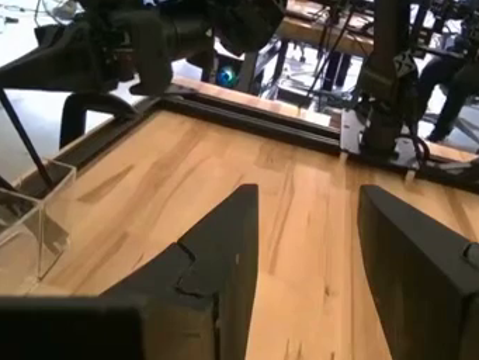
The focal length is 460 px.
required lateral move for the organizer at pixel (2, 238): left
tool tip to the organizer at pixel (2, 238) along axis (cm): 23.5
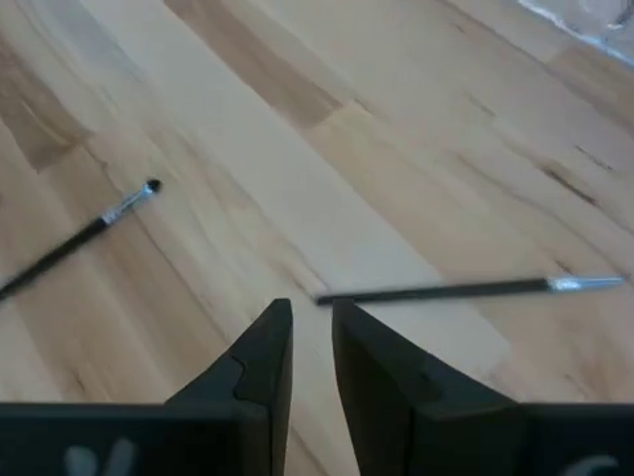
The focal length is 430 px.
required lateral move for the silver ferrule: right
tool tip to the silver ferrule along axis (cm): 7.6
